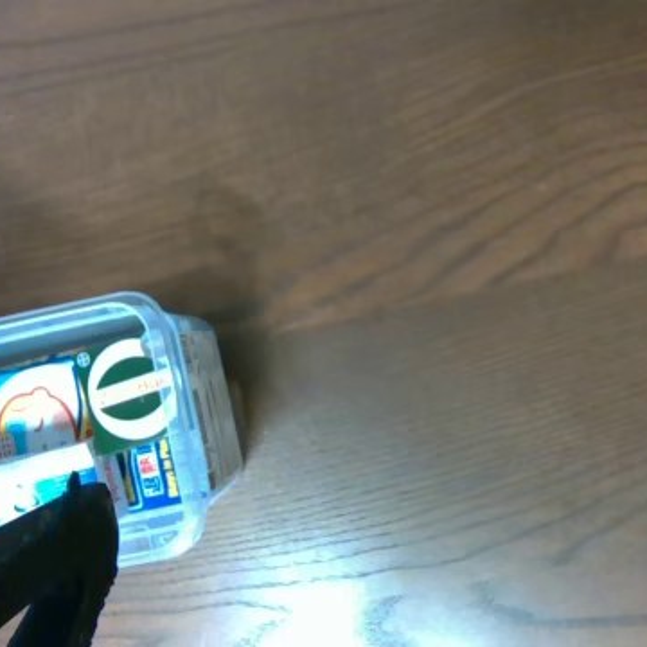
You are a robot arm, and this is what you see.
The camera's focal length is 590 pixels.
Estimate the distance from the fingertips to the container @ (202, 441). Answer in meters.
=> 0.240m
